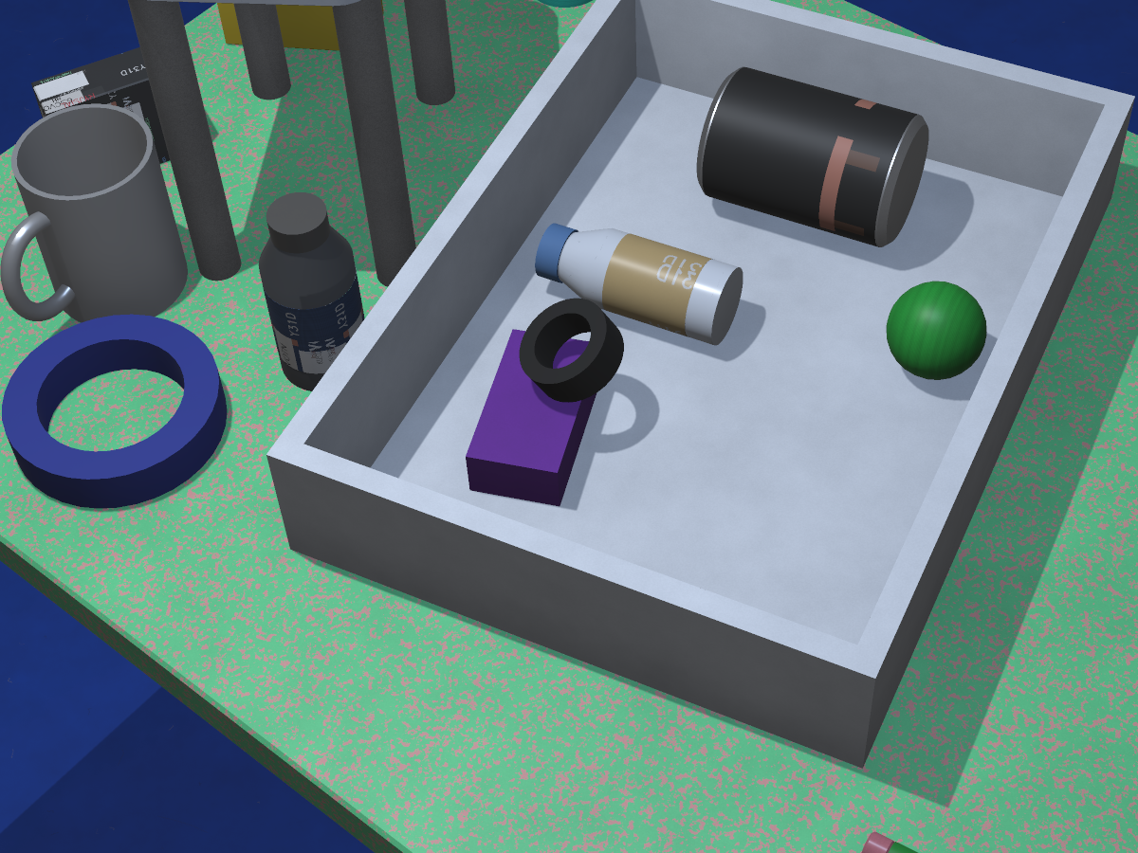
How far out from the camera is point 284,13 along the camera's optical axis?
120.9cm

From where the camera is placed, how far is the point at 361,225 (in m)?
1.13

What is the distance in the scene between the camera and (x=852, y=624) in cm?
94.0

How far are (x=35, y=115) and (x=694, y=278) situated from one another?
4.963 ft

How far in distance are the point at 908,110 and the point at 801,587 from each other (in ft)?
1.03

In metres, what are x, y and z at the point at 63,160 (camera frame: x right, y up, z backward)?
(-0.274, 0.144, -1.076)

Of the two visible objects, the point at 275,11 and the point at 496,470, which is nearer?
the point at 496,470

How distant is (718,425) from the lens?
102.1cm

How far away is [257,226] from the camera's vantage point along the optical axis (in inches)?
44.57

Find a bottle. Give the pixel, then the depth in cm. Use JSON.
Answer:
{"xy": [308, 287], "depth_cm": 99.2}

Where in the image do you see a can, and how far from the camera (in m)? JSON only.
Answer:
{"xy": [812, 155], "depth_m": 1.055}

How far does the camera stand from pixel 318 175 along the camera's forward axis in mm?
1157

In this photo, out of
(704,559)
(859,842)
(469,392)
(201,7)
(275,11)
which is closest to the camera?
(859,842)

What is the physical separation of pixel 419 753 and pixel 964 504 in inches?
11.01

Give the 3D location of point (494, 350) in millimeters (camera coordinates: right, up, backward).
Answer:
(-40, 41, -1060)

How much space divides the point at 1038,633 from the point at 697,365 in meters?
0.23

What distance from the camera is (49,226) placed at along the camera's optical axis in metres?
1.03

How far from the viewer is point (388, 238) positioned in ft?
3.50
